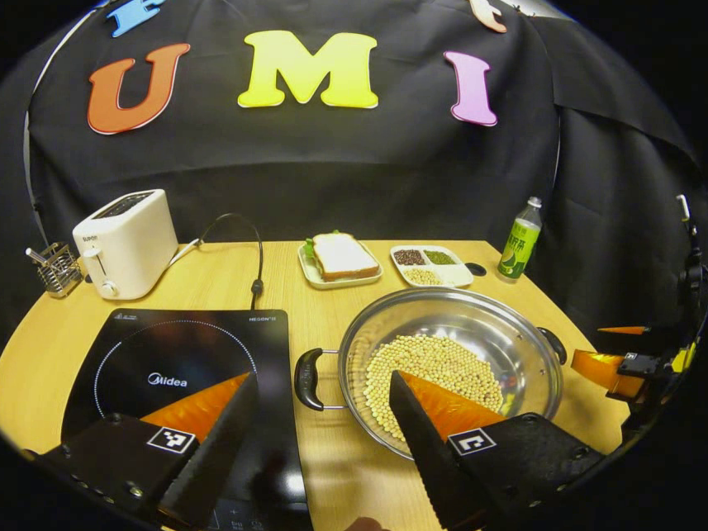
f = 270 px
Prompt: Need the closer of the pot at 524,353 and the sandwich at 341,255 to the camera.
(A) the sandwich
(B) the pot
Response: B

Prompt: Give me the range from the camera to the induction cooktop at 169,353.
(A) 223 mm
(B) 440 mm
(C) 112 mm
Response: A

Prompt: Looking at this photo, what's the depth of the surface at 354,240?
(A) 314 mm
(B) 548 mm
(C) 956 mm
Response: B

